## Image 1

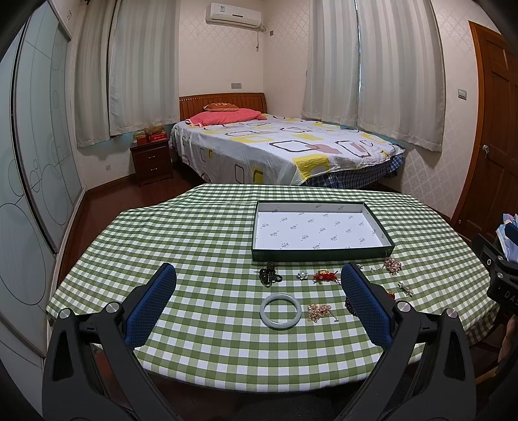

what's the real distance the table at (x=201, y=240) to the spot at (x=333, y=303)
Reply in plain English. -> The segment joining the table at (x=201, y=240) and the spot at (x=333, y=303) has a length of 33.2 centimeters.
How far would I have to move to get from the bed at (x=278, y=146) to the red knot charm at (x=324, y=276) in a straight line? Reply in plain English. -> The distance from the bed at (x=278, y=146) to the red knot charm at (x=324, y=276) is 78.0 centimeters.
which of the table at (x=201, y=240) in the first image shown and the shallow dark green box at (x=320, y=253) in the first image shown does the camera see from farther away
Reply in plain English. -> Of the table at (x=201, y=240) in the first image shown and the shallow dark green box at (x=320, y=253) in the first image shown, the camera is farther from the table.
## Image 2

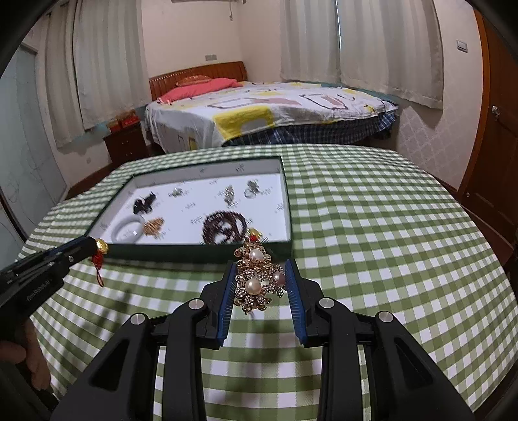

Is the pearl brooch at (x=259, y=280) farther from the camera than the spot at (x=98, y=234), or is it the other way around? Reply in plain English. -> Seen from the camera, of the pearl brooch at (x=259, y=280) and the spot at (x=98, y=234) the further one is the spot at (x=98, y=234).
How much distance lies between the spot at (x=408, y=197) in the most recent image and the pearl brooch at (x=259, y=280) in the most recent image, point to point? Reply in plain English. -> Going straight from the spot at (x=408, y=197) in the most recent image to the pearl brooch at (x=259, y=280) in the most recent image covers 32.6 centimeters.
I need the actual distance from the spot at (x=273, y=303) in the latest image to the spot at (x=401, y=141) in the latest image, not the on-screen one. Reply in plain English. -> Between the spot at (x=273, y=303) in the latest image and the spot at (x=401, y=141) in the latest image, the distance is 172.4 centimeters.
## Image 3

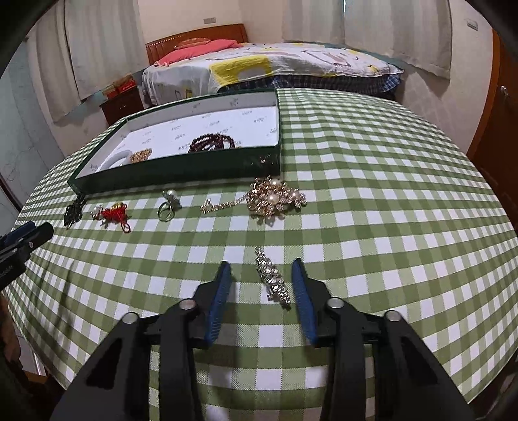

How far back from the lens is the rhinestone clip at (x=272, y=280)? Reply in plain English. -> As far as I can tell, the rhinestone clip at (x=272, y=280) is 12.5 centimeters from the camera.
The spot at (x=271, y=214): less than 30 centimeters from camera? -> Yes
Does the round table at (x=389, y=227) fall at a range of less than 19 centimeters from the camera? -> Yes
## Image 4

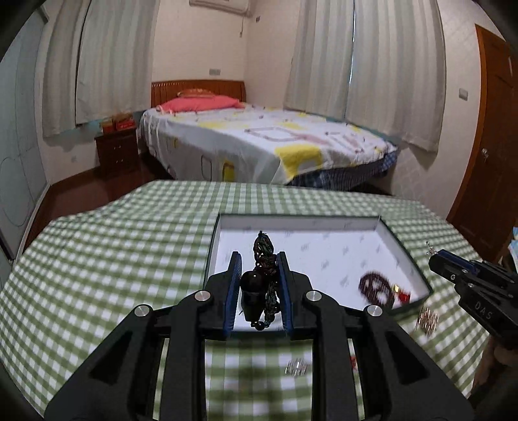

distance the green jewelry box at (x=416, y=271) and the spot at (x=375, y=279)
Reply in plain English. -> As the crow flies, the green jewelry box at (x=416, y=271) to the spot at (x=375, y=279) is 8.1 centimeters.
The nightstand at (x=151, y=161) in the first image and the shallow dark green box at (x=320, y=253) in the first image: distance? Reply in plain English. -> The segment joining the nightstand at (x=151, y=161) in the first image and the shallow dark green box at (x=320, y=253) in the first image has a length of 217.4 centimeters.
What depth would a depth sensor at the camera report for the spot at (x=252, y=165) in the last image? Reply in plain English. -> The distance from the camera to the spot at (x=252, y=165) in the last image is 64.1 centimeters.
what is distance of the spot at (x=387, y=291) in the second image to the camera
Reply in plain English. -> The spot at (x=387, y=291) in the second image lies at roughly 17.0 centimeters from the camera.
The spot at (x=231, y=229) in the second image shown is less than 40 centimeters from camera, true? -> Yes
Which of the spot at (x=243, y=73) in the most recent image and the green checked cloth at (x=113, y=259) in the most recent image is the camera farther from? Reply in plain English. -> When the spot at (x=243, y=73) in the most recent image and the green checked cloth at (x=113, y=259) in the most recent image are compared by camera distance, the farther is the spot at (x=243, y=73) in the most recent image.
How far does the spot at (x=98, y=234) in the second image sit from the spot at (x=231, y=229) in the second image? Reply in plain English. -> The spot at (x=231, y=229) in the second image and the spot at (x=98, y=234) in the second image are 25.3 centimeters apart.
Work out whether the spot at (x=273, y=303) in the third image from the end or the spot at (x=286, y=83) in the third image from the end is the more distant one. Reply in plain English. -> When the spot at (x=273, y=303) in the third image from the end and the spot at (x=286, y=83) in the third image from the end are compared by camera distance, the farther is the spot at (x=286, y=83) in the third image from the end.
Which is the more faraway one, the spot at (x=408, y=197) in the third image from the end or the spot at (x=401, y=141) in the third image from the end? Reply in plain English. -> Between the spot at (x=408, y=197) in the third image from the end and the spot at (x=401, y=141) in the third image from the end, the greater distance from the camera belongs to the spot at (x=401, y=141) in the third image from the end.
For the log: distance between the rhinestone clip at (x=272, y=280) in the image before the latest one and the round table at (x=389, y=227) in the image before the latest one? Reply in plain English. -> The vector from the rhinestone clip at (x=272, y=280) in the image before the latest one to the round table at (x=389, y=227) in the image before the latest one has a length of 10.7 centimeters.
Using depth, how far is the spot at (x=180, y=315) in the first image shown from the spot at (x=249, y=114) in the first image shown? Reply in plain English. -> Measured in 3D, the distance from the spot at (x=180, y=315) in the first image shown to the spot at (x=249, y=114) in the first image shown is 241.3 centimeters.
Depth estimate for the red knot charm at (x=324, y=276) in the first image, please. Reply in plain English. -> The red knot charm at (x=324, y=276) in the first image lies at roughly 35.7 centimeters from the camera.
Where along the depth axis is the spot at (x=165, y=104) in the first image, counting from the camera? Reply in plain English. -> The spot at (x=165, y=104) in the first image has a depth from the camera of 200.2 centimeters.
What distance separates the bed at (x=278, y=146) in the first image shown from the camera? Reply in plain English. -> The distance between the lens and the bed at (x=278, y=146) in the first image shown is 99.1 centimeters.
